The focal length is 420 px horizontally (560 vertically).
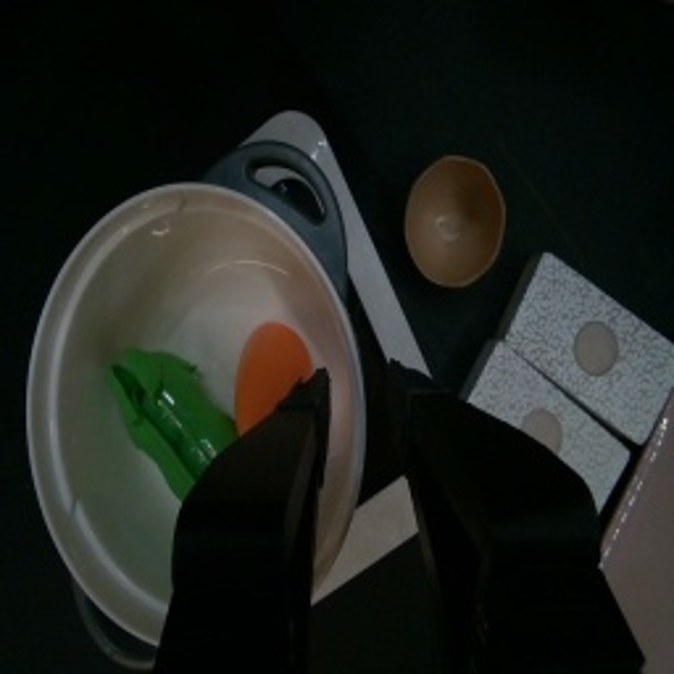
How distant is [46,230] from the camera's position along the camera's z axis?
232 millimetres

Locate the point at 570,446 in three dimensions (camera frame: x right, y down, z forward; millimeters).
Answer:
(105, 38, 186)

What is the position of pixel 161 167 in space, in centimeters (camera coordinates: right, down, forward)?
(-9.7, -6.9, 22.5)

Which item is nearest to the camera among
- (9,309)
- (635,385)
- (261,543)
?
(261,543)

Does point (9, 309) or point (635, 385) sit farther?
point (9, 309)

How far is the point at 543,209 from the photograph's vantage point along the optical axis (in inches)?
7.94

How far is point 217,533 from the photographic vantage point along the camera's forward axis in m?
0.070

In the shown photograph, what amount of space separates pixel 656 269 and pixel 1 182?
0.351m

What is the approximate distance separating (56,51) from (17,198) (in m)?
0.067

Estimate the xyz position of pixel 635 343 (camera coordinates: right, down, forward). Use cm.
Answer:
(13.4, 0.3, 18.5)

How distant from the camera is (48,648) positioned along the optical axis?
227mm

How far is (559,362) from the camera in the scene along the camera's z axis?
7.40 inches

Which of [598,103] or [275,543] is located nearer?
[275,543]

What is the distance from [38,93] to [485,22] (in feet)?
0.813

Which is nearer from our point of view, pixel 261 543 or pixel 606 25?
pixel 261 543

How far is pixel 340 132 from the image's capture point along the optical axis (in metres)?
0.214

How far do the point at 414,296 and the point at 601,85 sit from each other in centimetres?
11.9

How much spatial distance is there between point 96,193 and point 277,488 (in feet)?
0.693

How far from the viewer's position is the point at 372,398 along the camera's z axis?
0.206 m

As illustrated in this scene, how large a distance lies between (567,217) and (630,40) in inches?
2.77

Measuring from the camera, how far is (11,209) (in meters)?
0.235

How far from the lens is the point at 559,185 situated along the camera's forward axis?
20.1cm

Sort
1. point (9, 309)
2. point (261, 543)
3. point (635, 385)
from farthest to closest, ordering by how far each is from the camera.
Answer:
point (9, 309) > point (635, 385) > point (261, 543)
